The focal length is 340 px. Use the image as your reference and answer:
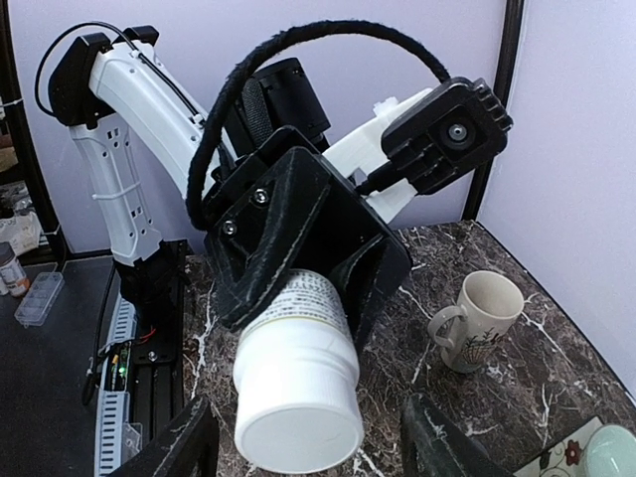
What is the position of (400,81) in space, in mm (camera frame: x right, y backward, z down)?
(186, -621, -317)

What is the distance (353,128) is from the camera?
0.66m

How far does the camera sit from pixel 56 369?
40.9cm

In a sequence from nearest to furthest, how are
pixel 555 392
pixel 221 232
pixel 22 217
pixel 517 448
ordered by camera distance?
1. pixel 221 232
2. pixel 517 448
3. pixel 555 392
4. pixel 22 217

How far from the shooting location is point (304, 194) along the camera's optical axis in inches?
4.97

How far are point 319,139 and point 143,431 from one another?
1.341 feet

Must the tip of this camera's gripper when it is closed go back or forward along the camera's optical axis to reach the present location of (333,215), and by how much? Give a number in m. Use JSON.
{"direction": "forward", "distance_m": 0.059}

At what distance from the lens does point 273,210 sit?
119mm

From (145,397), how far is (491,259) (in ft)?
2.35

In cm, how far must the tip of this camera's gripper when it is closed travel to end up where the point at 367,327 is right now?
3.7

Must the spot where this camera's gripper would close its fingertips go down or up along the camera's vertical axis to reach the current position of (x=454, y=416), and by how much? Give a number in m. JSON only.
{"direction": "down", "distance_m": 0.193}

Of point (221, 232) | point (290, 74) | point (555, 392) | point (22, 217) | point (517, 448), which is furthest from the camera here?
point (22, 217)

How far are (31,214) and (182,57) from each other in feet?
1.77

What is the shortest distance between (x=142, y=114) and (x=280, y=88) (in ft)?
0.46

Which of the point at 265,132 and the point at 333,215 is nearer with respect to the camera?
the point at 333,215

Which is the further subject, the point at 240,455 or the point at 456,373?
the point at 456,373

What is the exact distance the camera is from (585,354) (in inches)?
18.09

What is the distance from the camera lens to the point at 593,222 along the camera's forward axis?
49.0 centimetres

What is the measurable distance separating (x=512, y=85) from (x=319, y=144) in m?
0.68

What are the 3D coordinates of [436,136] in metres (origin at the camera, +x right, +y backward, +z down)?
(0.053, -0.129, -0.042)

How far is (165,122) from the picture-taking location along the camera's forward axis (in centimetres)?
26.1

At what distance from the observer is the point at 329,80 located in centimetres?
58.9

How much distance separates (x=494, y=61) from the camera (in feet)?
2.09

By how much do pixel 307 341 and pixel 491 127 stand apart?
0.11 metres

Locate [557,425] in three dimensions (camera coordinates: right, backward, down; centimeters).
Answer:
(37.3, -36.0, 27.9)

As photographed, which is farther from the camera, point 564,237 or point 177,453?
point 564,237

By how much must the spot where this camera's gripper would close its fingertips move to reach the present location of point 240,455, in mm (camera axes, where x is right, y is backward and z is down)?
(-83, -258, 212)
